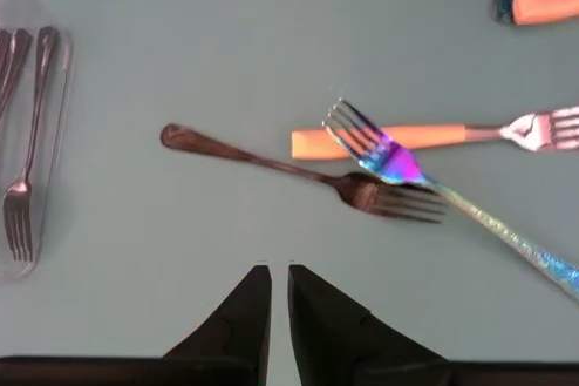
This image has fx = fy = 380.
(1) If I want the fingers aimed exactly at the orange-handled fork @ [426, 135], how do I shift them without going forward, in mm? Digits only. Count right and up as positive.
Solution: (107, 20)
(2) Which side would I find the black fork @ [297, 169] on relative to my fingers, left or right?
Solution: right
(3) If the gripper were to line up with the iridescent fork @ [472, 210], would it shift left or right?
Solution: right
(4) depth of the iridescent fork @ [472, 210]
In mm, please. Digits only.
Solution: 235
